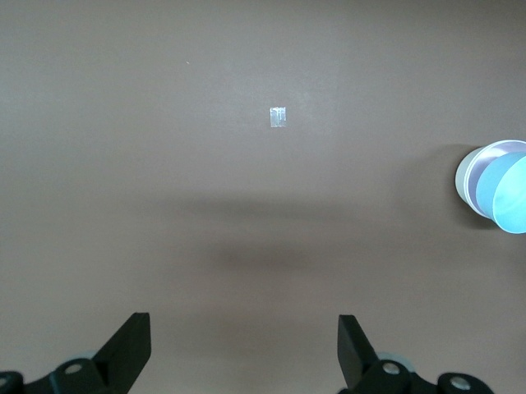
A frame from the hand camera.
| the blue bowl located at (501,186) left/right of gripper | right |
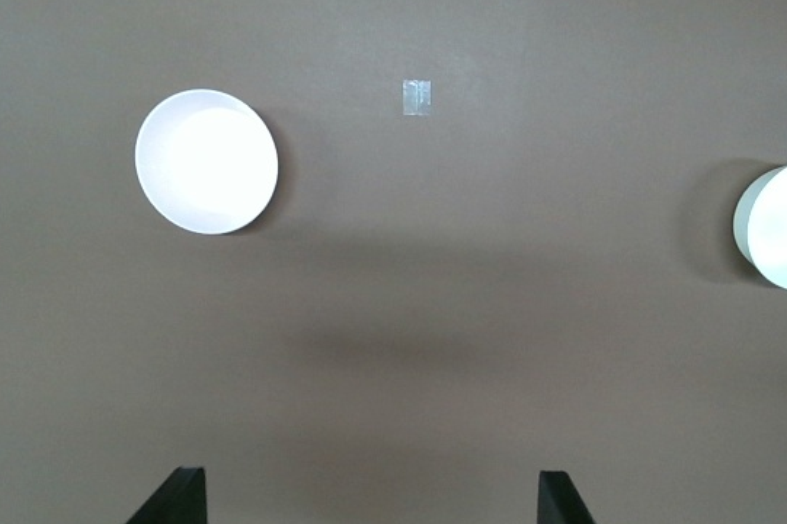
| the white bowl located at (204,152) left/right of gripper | left |
